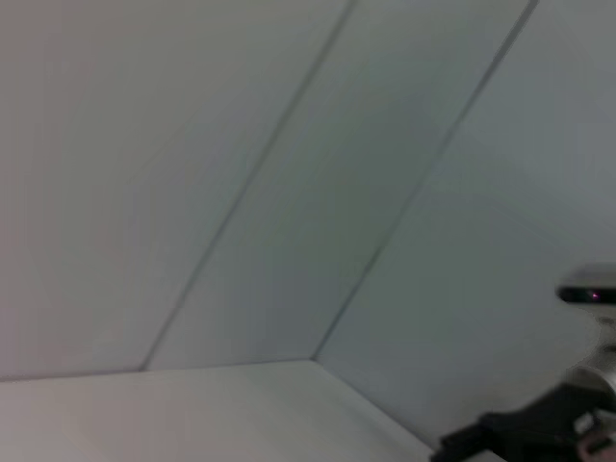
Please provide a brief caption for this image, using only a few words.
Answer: Bare white surface beside pale panelled walls
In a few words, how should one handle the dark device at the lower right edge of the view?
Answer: Carefully, avoiding knocks or strain
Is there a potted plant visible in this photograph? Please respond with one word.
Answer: No
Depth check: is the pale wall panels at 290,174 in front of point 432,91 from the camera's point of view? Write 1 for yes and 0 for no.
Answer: 1
